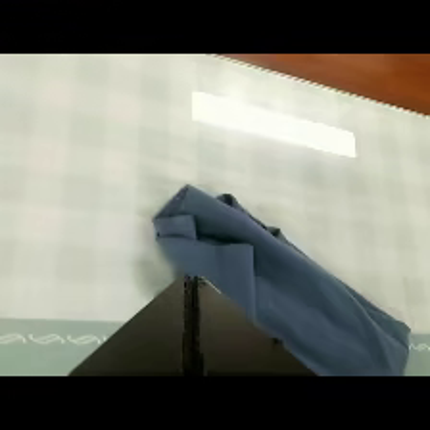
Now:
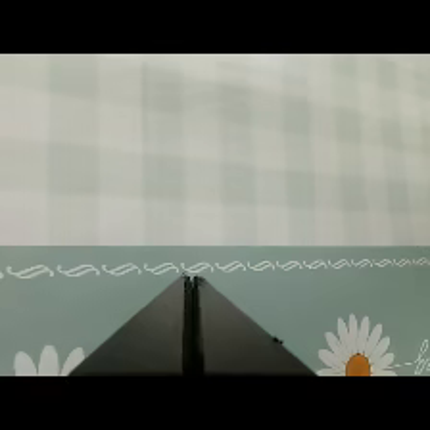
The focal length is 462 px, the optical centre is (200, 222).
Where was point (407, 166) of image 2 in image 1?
[422, 266]
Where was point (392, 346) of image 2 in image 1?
out of view
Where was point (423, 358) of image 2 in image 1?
out of view
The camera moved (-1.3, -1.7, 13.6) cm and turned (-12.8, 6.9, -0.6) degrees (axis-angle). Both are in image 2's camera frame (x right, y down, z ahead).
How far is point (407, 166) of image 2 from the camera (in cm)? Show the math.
Match in image 1: (422, 266)
Lens distortion: small
Corrected for the turn = (422, 266) rotated by (12.8, -6.9, 0.6) degrees = (357, 165)
Parallax in x = 357 - 407 = -50 px
Pixels from centre = 357 - 200 = 157 px
Depth = (focal length * move right - pixels from centre * move ahead) / parallax = (462 * (-1.3) - 157 * 13.6) / (-50) = (-600.6 - 2135.2) / (-50) = -2735.8 / (-50) = 54.7 cm
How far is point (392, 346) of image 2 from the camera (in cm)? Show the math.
Match in image 1: out of view, so can't triangulate
Depth: about 50.3 cm
